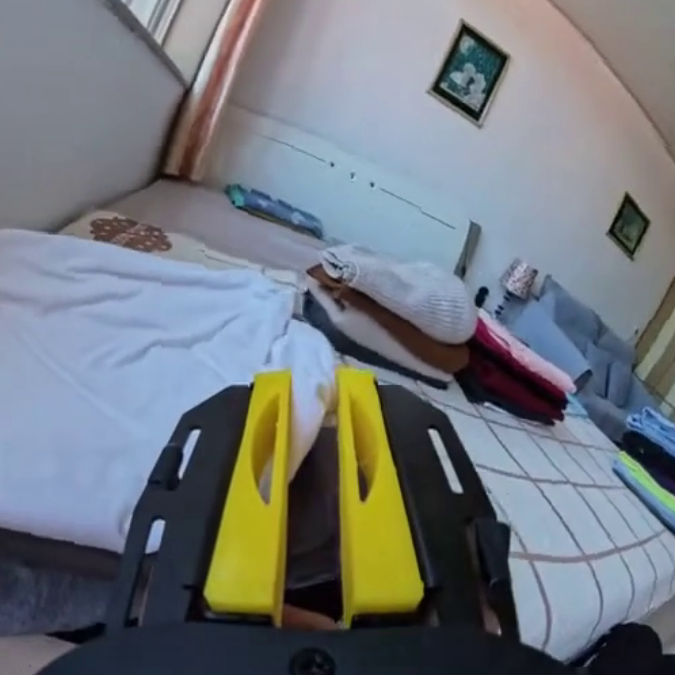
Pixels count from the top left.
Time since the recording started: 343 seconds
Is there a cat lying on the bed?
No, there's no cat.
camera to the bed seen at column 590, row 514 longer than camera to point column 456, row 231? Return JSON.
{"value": false}
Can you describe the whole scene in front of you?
I'm looking at a bedroom with a large bed against a pale wall that has two framed pictures on it. Stacks of folded clothes sit on a checked bed cover, and a white cloth is spread out on the left. A lamp and a grey-blue sofa are in the background, and a striped curtain hangs near the window.
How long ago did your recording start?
343 seconds ago
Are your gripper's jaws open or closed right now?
My gripper is slightly open, with a narrow gap between the jaws.
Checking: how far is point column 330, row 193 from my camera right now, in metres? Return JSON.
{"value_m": 2.45}
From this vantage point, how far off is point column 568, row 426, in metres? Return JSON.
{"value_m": 1.27}
